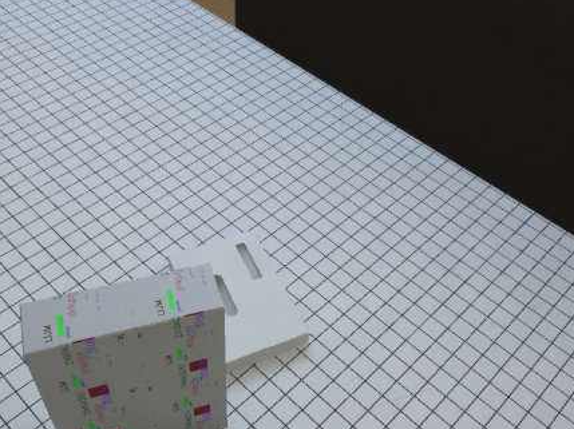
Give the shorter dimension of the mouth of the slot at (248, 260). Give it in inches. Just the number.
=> 0.3
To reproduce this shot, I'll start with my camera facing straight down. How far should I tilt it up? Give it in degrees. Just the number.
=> 43
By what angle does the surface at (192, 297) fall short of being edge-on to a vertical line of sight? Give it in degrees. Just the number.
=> 90
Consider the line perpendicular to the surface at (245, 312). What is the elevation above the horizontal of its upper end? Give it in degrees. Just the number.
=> 89
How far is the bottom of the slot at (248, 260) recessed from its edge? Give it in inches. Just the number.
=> 0.2
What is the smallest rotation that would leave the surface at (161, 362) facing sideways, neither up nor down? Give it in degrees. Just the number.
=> 0
